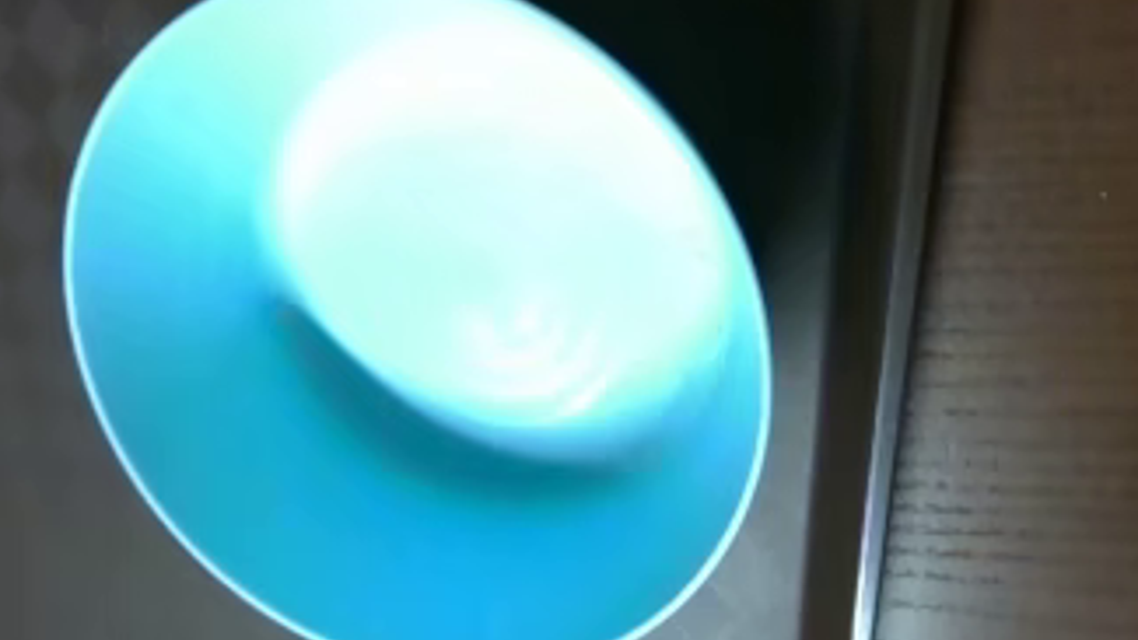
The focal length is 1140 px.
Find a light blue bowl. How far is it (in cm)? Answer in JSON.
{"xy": [453, 557], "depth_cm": 22.5}
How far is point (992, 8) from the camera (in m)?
0.18
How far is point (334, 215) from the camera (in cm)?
21.9
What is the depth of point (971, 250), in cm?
19.6
